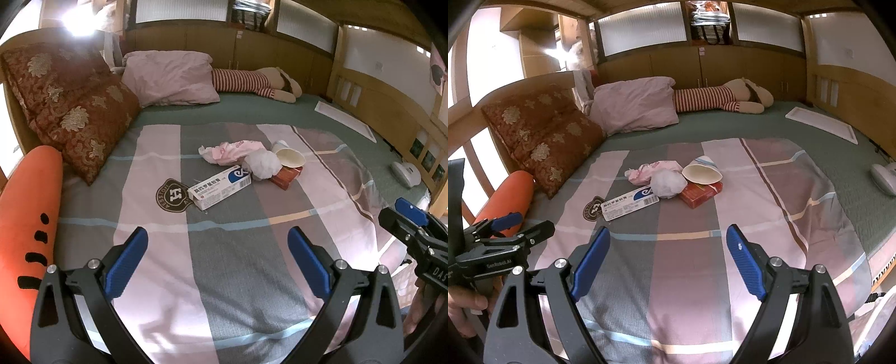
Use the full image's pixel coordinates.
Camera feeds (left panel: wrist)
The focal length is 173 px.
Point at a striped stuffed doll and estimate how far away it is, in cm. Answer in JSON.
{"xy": [252, 81], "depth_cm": 91.6}
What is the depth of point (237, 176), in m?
0.35
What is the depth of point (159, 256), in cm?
23.6
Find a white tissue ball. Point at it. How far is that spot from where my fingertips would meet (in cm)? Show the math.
Where the fingertips would meet: pixel (216, 225), depth ≈ 13.1 cm
White tissue ball: pixel (262, 165), depth ≈ 33.7 cm
Forward = object depth - fingertip depth = 33.7 - 13.1 = 20.6 cm
Right of the fingertips ≈ 9.0 cm
Down from the fingertips ≈ -6.5 cm
Total distance = √(forward² + right² + down²) = √(20.6² + 9.0² + (-6.5)²) = 23.4 cm
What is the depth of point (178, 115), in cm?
61.5
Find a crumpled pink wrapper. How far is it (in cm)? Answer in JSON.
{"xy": [232, 151], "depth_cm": 38.3}
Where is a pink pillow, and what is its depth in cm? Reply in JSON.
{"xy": [171, 78], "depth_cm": 67.8}
